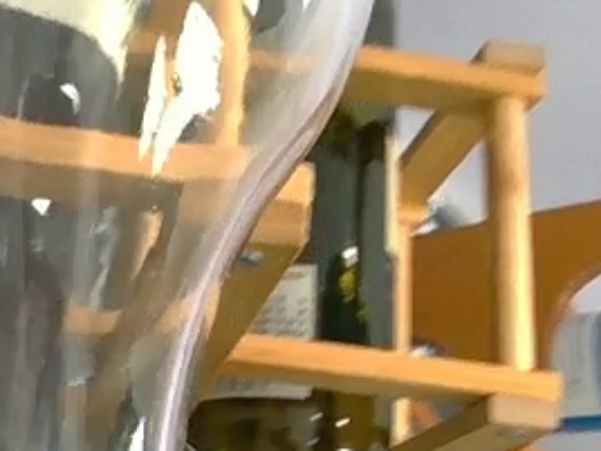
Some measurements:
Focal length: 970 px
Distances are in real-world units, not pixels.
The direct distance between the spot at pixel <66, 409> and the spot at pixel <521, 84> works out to 27.5 centimeters.
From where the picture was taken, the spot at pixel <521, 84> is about 35.4 centimeters away.
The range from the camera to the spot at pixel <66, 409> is 10.5 centimeters.
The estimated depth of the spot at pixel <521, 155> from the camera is 34.8 centimeters.
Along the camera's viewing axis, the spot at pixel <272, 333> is 31.2 centimeters out.
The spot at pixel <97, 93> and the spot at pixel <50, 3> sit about 1.0 centimeters from each other.
